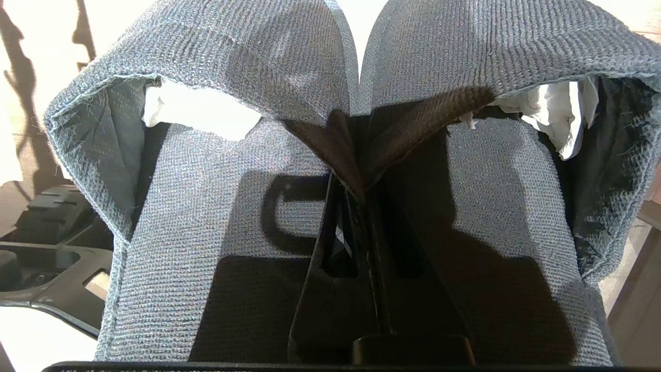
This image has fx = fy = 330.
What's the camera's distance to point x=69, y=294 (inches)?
roughly 9.8 in
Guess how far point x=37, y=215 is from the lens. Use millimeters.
roughly 361 mm
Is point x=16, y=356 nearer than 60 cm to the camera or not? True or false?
true
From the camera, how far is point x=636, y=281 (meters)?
roughly 0.490 m
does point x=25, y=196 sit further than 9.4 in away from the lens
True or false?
true
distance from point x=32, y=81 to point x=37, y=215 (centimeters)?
roughly 17.9 cm
